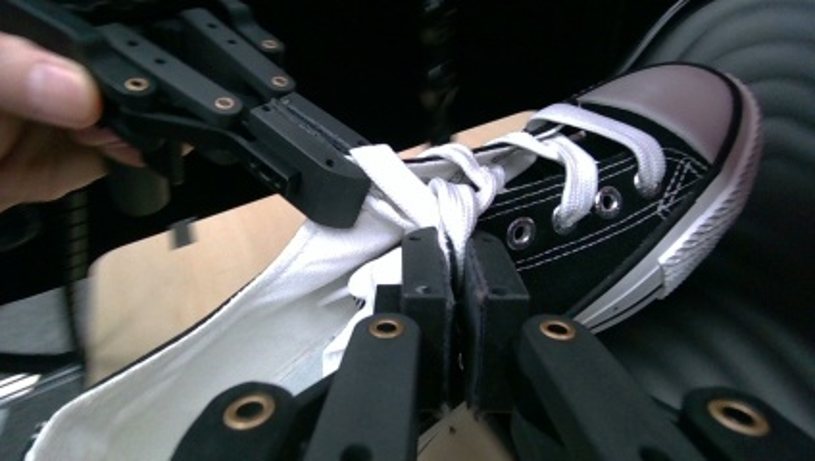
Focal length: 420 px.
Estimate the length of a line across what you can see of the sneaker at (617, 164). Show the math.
True span ≈ 7.7 cm
Edge pixels: (573, 98), (688, 271)
Apparent span = √((688 − 573)² + (271 − 98)²) = 208 px
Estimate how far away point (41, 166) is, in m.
0.167
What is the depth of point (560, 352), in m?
0.064
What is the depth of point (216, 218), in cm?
47.7
